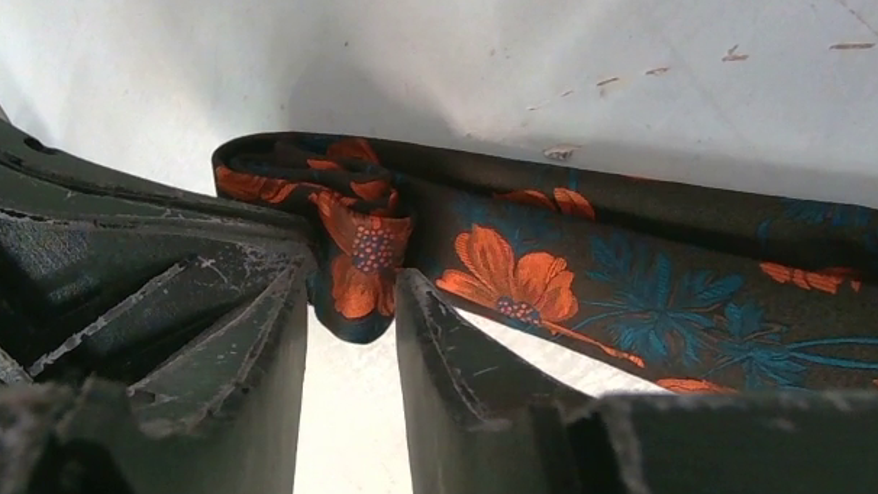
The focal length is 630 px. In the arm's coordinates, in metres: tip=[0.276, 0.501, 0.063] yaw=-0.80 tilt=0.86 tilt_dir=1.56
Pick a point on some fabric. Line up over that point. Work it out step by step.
Fabric: at (728, 290)
Where the gripper would land: (438, 231)
Error right in the picture ~ 0.073 m
Error up in the picture ~ 0.004 m
Picture right, in the arm's axes = (cos(yaw), sin(yaw)) = (cos(-0.80), sin(-0.80)) = (0.697, -0.717)
Picture up, in the arm's axes = (-sin(yaw), cos(yaw)) = (0.717, 0.697)
Move = error right * picture right + error up * picture up = 0.073 * (0.697, -0.717) + 0.004 * (0.717, 0.697) = (0.054, -0.050) m
Target = tip + move = (0.276, 0.501) + (0.054, -0.050) = (0.330, 0.451) m
Distance to move = sqrt(0.054**2 + (-0.050)**2) = 0.074 m
Lined up to begin with (within 0.02 m)? 0.074 >= 0.02, so no
